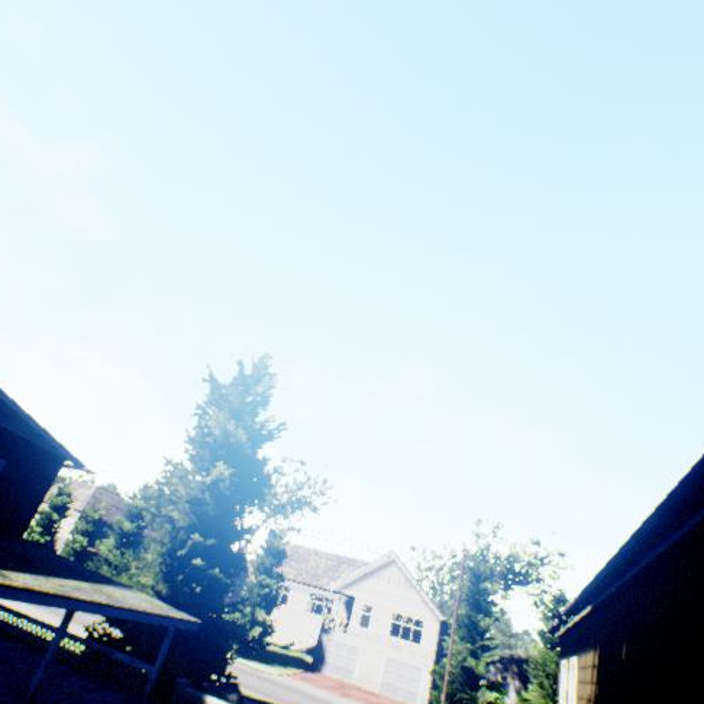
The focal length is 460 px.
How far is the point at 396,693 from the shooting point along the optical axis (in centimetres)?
3578

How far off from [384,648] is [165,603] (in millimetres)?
26846

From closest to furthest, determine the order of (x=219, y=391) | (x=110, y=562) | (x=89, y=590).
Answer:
(x=89, y=590), (x=219, y=391), (x=110, y=562)

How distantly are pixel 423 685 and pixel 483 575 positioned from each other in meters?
10.7

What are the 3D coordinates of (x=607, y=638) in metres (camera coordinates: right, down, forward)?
(4.34, 4.91, 7.71)

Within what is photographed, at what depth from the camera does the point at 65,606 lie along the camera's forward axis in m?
11.8

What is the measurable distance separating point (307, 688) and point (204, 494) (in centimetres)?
1980

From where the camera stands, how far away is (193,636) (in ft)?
61.4

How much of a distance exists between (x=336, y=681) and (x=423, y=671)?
7.22 meters

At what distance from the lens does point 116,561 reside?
19815 millimetres

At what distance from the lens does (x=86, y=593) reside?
1281cm

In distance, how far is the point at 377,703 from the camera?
32496 mm

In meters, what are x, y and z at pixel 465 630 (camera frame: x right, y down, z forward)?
(8.15, 20.35, 32.36)

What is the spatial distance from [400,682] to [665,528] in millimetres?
40940

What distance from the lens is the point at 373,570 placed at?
137 feet

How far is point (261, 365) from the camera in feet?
74.1

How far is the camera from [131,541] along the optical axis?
44.8m

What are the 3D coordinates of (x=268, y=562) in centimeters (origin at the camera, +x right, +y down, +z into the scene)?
(-744, 1867, 3896)

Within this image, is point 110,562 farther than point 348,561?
No

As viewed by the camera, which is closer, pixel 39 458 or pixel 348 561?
pixel 39 458

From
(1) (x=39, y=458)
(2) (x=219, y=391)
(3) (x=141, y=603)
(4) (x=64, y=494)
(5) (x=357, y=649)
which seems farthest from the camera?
(4) (x=64, y=494)

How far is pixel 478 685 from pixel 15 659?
29.3 metres
